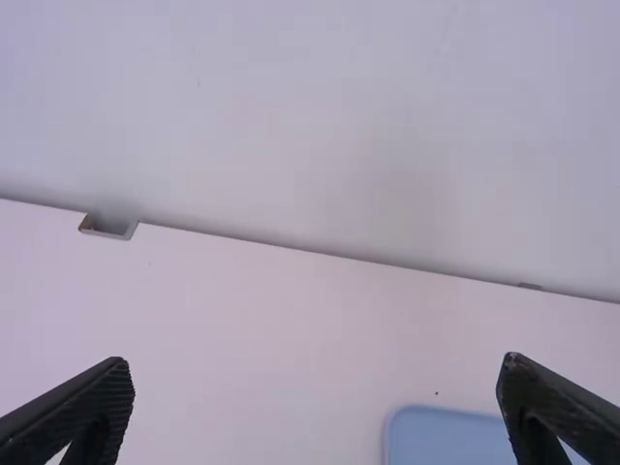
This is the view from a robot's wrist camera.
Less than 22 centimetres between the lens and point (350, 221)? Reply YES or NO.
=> NO.
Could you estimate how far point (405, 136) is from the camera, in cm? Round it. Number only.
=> 39
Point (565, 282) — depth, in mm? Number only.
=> 532
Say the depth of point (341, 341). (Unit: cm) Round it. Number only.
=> 43
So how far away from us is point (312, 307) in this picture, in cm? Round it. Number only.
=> 45
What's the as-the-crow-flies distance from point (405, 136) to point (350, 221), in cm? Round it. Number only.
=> 14
